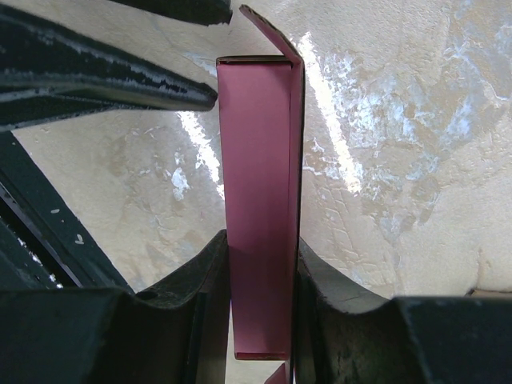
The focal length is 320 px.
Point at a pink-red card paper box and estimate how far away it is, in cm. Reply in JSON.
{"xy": [260, 87], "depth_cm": 9.8}
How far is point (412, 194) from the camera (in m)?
0.200
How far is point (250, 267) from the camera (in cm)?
12.4
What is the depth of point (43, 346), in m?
0.030
